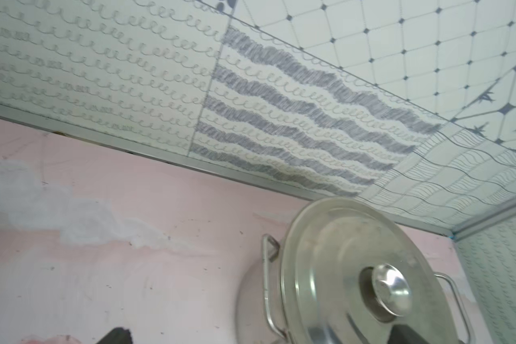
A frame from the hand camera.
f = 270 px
The left/right gap between the gripper fingers and the round steel lid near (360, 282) measures 117 mm right.
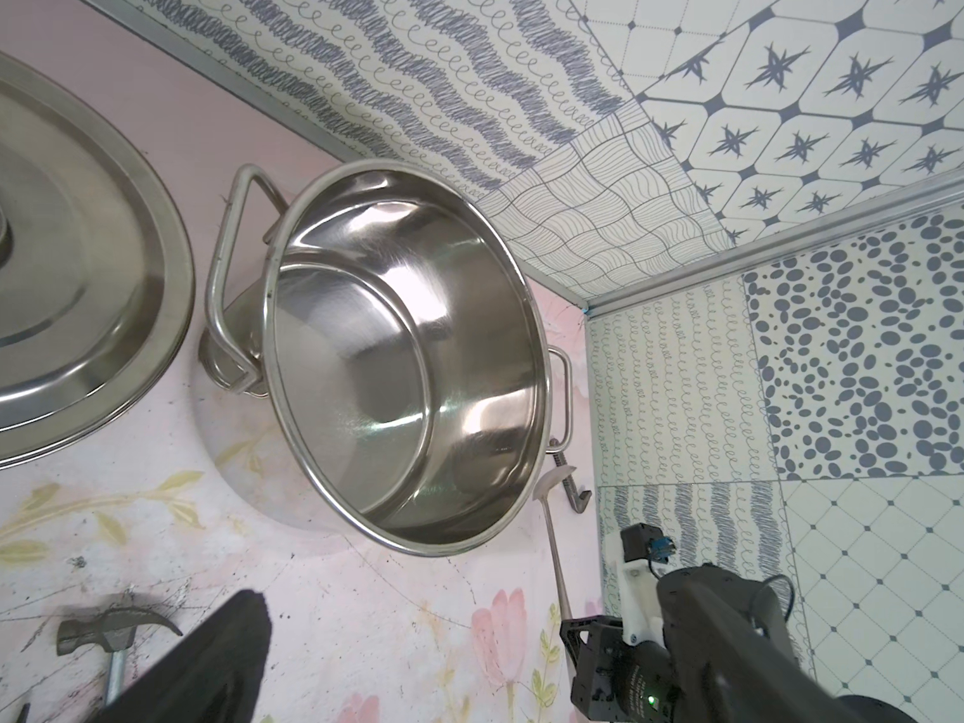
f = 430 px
The left/right gap between the gripper fingers and the round lid near (32, 278) measures 280 mm left.
